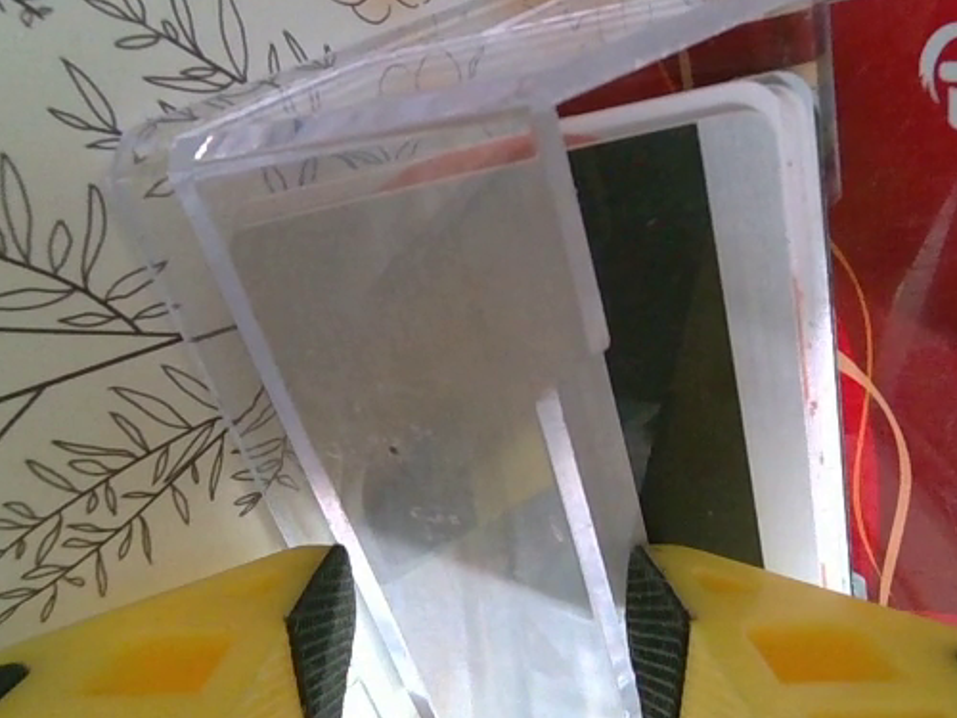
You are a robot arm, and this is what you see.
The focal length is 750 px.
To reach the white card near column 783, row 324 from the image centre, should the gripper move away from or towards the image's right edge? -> towards
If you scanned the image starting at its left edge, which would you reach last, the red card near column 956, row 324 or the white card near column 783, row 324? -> the red card
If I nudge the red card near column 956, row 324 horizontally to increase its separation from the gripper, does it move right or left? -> right
